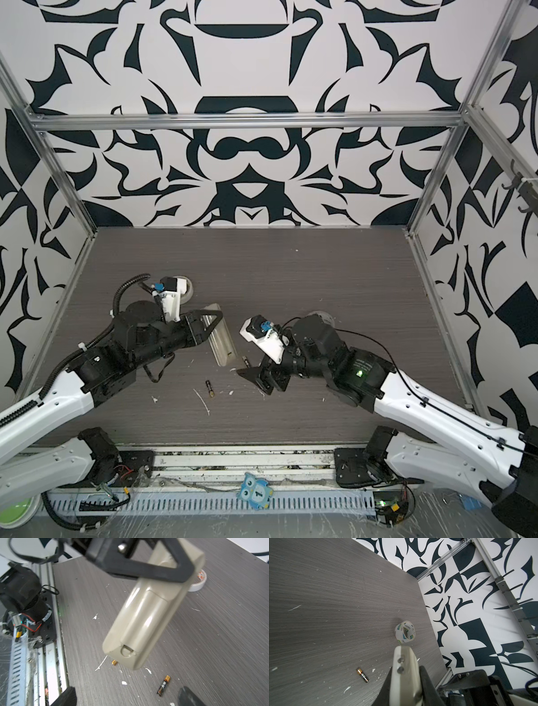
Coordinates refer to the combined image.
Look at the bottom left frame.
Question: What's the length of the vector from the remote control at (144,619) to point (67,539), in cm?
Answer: about 8.7 cm

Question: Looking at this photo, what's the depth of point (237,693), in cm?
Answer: about 29.0 cm

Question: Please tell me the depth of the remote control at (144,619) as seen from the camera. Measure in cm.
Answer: about 13.3 cm

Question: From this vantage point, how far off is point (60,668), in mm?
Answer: about 323 mm

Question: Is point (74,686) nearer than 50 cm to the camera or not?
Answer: yes

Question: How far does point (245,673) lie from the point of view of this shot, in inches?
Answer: about 12.1 in

